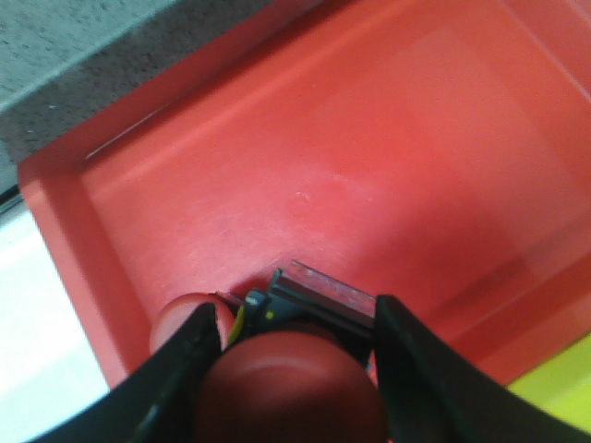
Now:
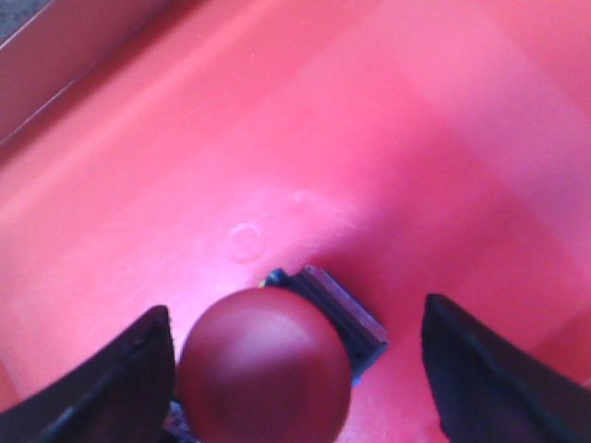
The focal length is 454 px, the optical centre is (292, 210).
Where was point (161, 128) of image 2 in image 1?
[247, 126]
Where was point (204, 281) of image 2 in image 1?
[270, 228]
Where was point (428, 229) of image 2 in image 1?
[417, 205]
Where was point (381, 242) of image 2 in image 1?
[388, 211]
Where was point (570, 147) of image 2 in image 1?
[509, 162]
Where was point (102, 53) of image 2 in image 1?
[213, 73]
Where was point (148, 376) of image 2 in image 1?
on the gripper
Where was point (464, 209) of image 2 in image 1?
[441, 195]
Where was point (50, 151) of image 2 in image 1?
[169, 134]
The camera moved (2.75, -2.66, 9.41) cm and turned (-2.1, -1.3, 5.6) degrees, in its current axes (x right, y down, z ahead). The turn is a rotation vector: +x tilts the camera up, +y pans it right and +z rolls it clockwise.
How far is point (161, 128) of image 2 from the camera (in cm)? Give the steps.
Match in image 1: (247, 126)
Lens distortion: small
With the camera's turn undone = (247, 126) rotated by (2.1, 1.3, -5.6) degrees = (248, 113)
Shift in x = 248 − 161 = 87 px
Pixels from centre = 248 − 292 = -44 px
Depth = (focal length × move right − pixels from centre × move ahead) ÷ shift = (454 × 2.75 − (-44) × 9.41) ÷ 87 = (1248.5 − (-414.04)) ÷ 87 = 1662.54 ÷ 87 = 19.1 cm
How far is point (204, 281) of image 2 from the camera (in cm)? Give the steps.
Match in image 1: (270, 228)
Lens distortion: small
With the camera's turn undone = (270, 228) rotated by (2.1, 1.3, -5.6) degrees = (281, 213)
Shift in x = 281 − 204 = 77 px
Pixels from centre = 281 − 292 = -11 px
Depth = (focal length × move right − pixels from centre × move ahead) ÷ shift = (454 × 2.75 − (-11) × 9.41) ÷ 77 = (1248.5 − (-103.51)) ÷ 77 = 1352.01 ÷ 77 = 17.6 cm
